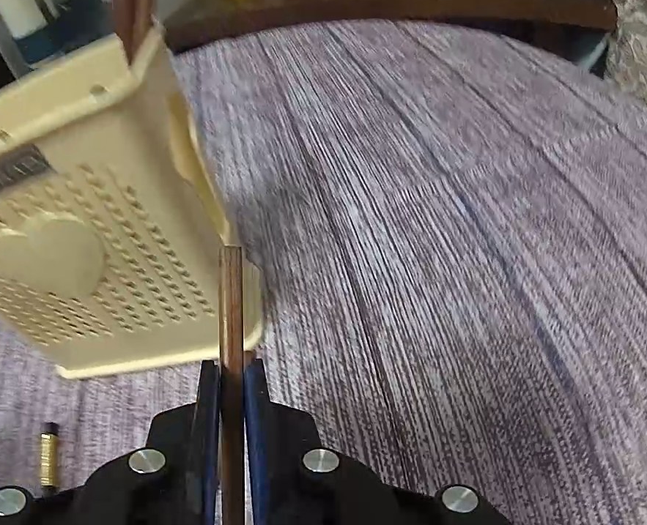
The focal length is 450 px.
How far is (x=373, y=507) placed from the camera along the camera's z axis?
65mm

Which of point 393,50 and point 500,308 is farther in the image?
point 393,50

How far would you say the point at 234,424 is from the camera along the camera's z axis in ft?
0.372

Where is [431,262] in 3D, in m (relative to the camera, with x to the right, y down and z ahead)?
(0.060, 0.000, 0.245)

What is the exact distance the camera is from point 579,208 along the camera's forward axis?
0.811 ft

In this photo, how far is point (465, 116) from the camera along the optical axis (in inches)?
12.89

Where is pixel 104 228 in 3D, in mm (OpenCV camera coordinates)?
(-80, -13, 152)

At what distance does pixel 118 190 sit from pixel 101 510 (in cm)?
11.1

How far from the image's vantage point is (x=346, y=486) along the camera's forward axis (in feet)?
0.231

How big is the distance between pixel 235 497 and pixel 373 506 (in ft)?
0.183

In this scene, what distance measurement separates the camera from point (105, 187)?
0.138m

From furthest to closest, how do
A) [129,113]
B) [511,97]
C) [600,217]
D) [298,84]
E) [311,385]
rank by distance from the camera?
[298,84]
[511,97]
[600,217]
[311,385]
[129,113]

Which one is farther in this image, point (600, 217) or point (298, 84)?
point (298, 84)

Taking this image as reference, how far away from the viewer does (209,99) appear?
427mm

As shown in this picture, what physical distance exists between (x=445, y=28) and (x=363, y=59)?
4.48 inches

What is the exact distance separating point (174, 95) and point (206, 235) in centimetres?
6.0

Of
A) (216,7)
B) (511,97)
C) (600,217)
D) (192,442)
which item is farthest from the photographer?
(216,7)

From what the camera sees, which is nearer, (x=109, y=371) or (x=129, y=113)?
(x=129, y=113)

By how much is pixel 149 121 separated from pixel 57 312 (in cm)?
11.6

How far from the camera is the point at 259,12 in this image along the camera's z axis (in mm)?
619

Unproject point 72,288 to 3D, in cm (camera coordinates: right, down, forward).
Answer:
(-10.8, 1.2, 17.5)

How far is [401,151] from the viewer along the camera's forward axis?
313 mm

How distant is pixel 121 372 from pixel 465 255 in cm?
20.3
